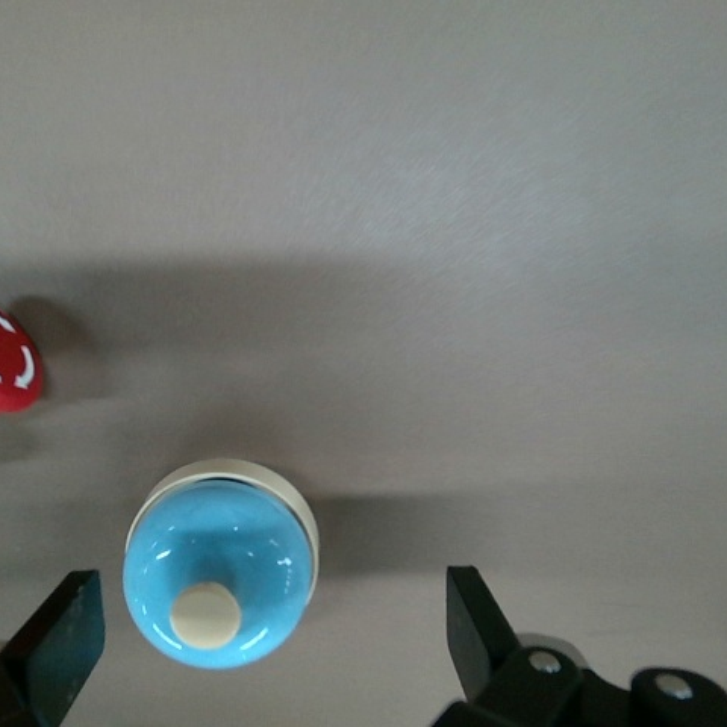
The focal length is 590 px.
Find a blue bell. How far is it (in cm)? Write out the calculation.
Pixel: (220, 567)
Endpoints: (221, 458), (221, 668)
Apparent span = 668 - 458 = 210 px
Actual span ≈ 6.3 cm
Depth = focal length * actual span / apparent span = 590 * 6.3 / 210 = 17.7 cm
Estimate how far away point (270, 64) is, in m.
0.173
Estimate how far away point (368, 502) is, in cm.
20.0
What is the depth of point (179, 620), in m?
0.164
